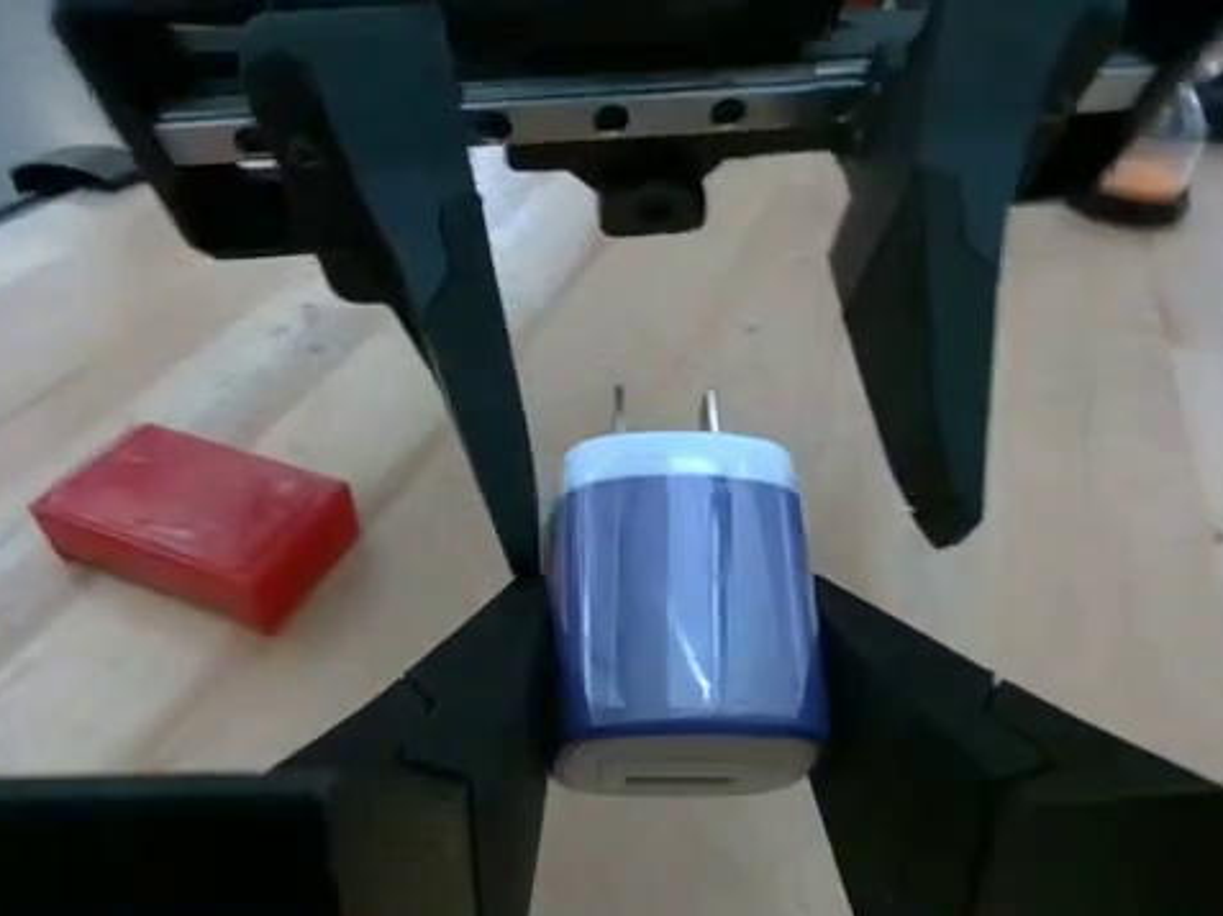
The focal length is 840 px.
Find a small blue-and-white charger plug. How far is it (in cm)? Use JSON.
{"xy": [680, 617], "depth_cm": 8.4}
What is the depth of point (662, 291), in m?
0.289
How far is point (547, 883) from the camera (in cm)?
13.6
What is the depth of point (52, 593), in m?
0.184
